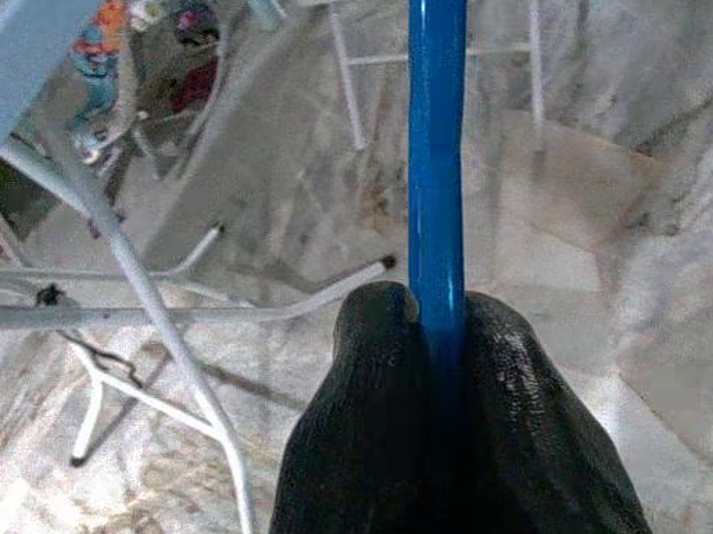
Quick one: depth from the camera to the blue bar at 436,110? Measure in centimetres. Somewhere near 7.9 cm.
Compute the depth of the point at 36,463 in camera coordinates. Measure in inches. Approximately 48.6 in.
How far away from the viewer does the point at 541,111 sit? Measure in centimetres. 99.6 cm or so.
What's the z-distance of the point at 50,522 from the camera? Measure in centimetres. Depth: 113.2 cm.
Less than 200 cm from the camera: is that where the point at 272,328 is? Yes
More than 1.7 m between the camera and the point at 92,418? No
